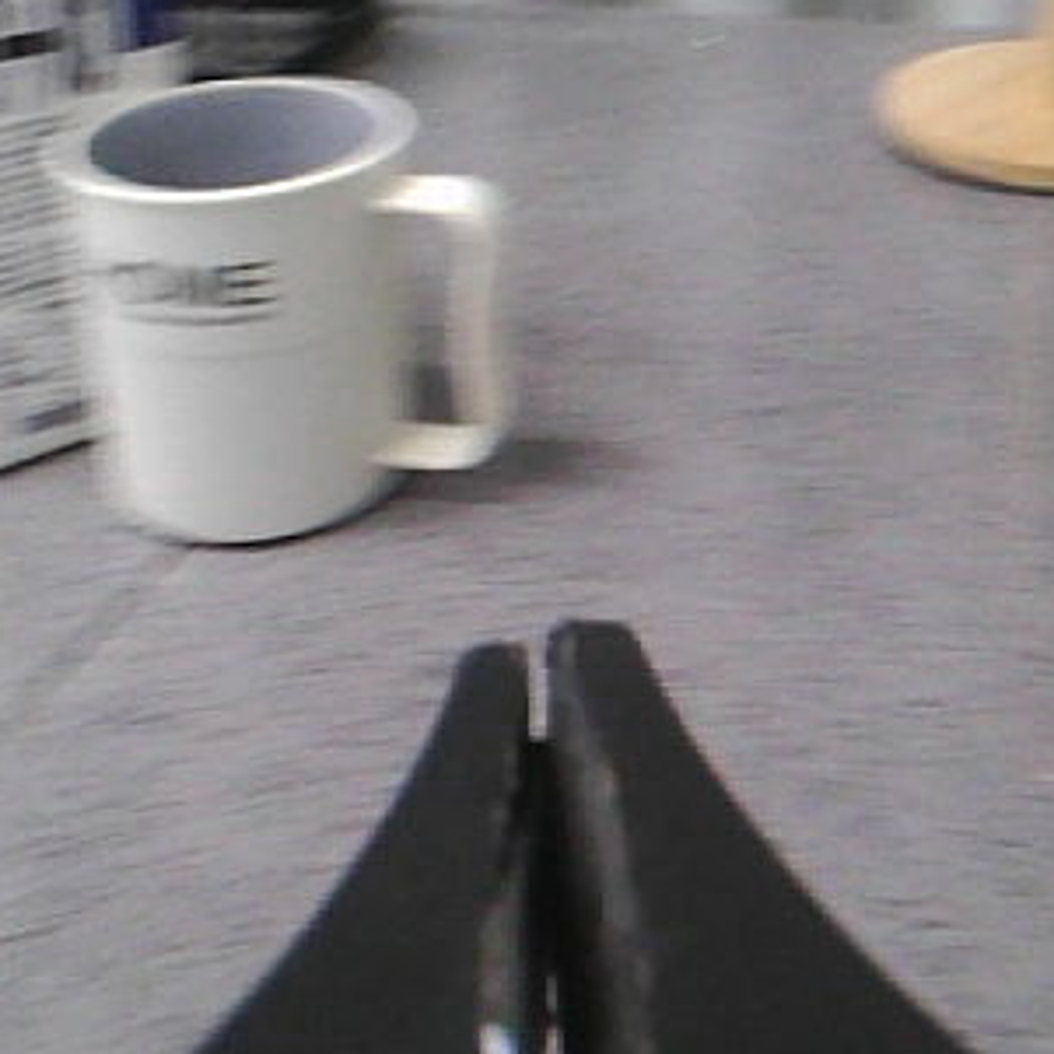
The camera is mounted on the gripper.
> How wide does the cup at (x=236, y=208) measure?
10.2 cm
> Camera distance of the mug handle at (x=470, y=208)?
41.0 cm
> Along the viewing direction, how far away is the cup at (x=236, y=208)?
38.9 cm
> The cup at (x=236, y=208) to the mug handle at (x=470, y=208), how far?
5.7 cm
